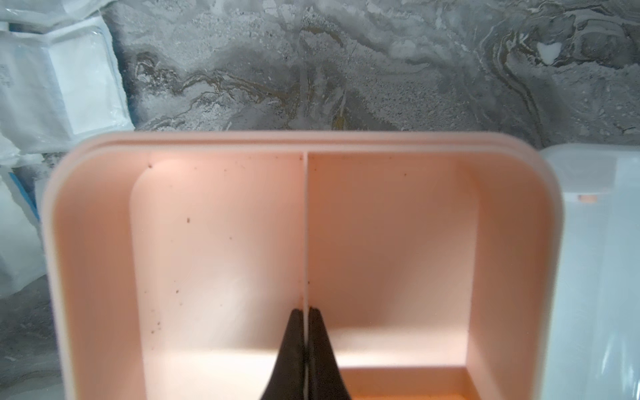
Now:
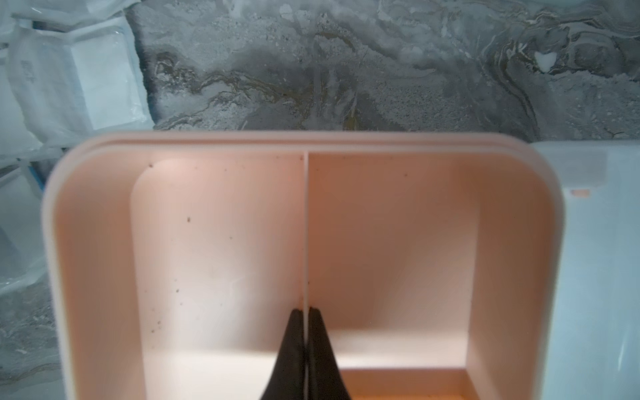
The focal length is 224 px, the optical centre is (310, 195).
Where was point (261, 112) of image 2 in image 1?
[245, 112]
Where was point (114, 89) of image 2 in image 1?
[93, 91]
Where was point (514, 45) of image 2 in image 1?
[514, 35]
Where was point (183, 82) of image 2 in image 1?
[164, 83]
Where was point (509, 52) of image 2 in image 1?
[509, 43]
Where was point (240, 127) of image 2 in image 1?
[224, 129]
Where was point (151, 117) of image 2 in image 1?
[131, 120]
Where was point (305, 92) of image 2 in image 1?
[291, 91]
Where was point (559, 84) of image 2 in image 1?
[564, 77]
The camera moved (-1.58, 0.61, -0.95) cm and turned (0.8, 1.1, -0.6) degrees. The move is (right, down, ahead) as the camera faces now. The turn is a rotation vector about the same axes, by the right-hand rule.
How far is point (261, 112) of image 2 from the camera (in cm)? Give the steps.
In image 1: (245, 112)
Lens distortion: small
Corrected for the turn = (245, 112) rotated by (-0.8, -1.1, 0.6) degrees = (242, 114)
Parallax in x = 242 - 261 = -19 px
Pixels from centre = 242 - 310 = -68 px
Depth = (focal length * move right - pixels from centre * move ahead) / parallax = (224 * (-1.58) - (-68) * (-0.95)) / (-19) = (-353.92 - 64.6) / (-19) = -418.52 / (-19) = 22.0 cm
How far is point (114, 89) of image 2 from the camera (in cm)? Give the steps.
In image 1: (93, 91)
Lens distortion: small, but non-square pixels can throw off triangulation
Estimated depth: about 21.0 cm
